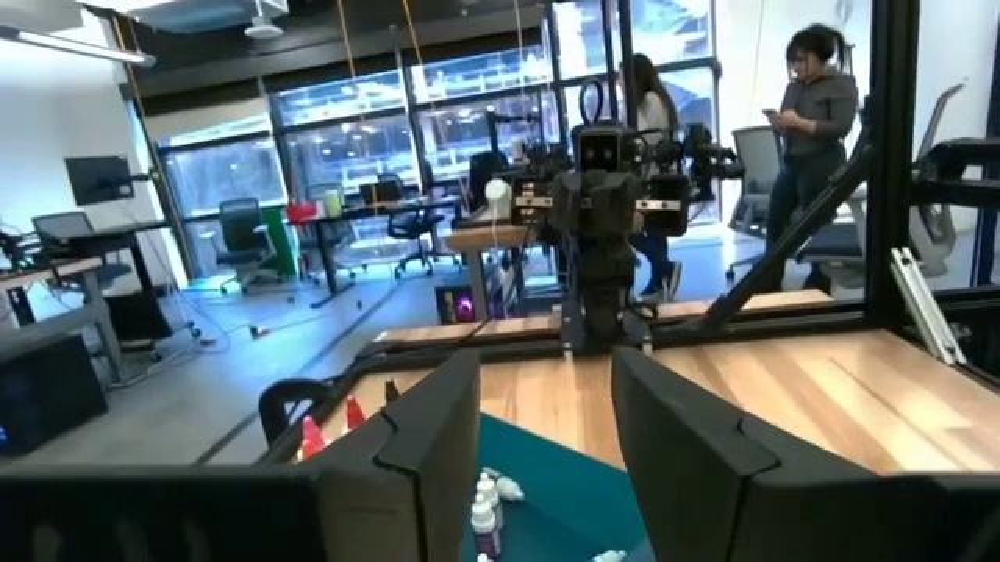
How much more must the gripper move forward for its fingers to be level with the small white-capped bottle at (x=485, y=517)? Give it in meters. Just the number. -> 0.195
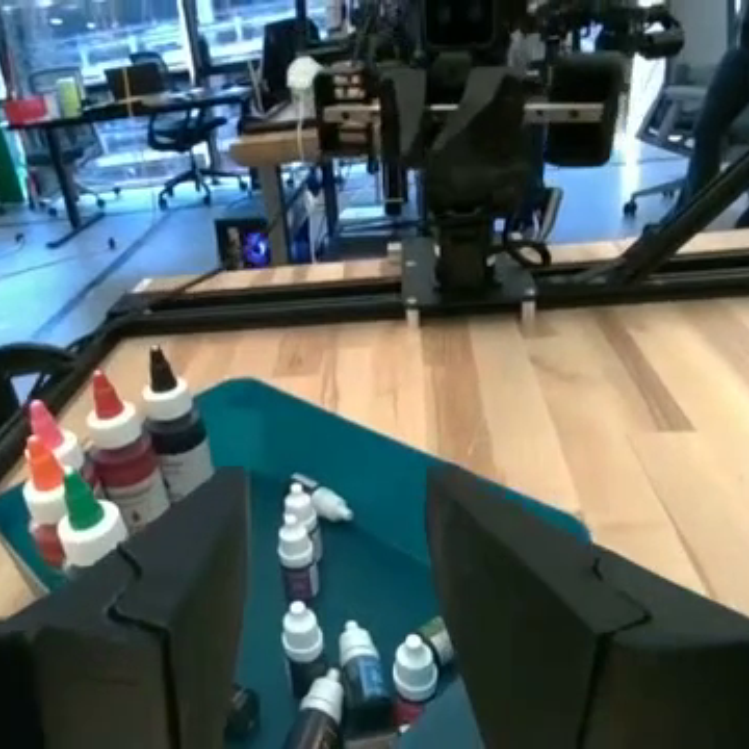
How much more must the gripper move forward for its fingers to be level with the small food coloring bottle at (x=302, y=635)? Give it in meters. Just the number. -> 0.140
